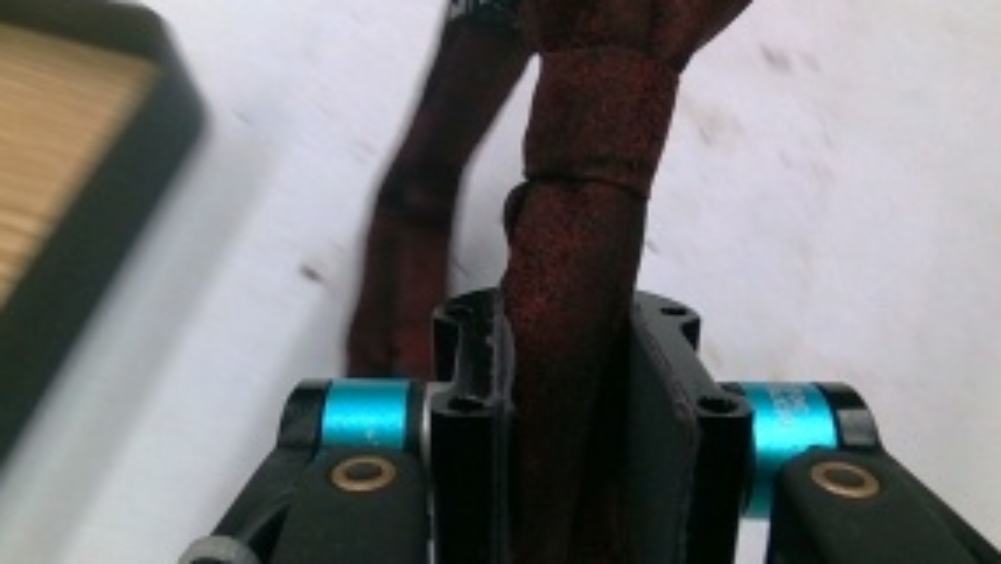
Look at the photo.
Operator: camera to the dark red cloth strap at pixel <607, 89> distance pls
A. 8 centimetres
B. 5 centimetres
Robot: A. 8 centimetres
Operator: is the dark red cloth strap at pixel <607, 89> over 3 centimetres wide
A. Yes
B. No
Robot: B. No
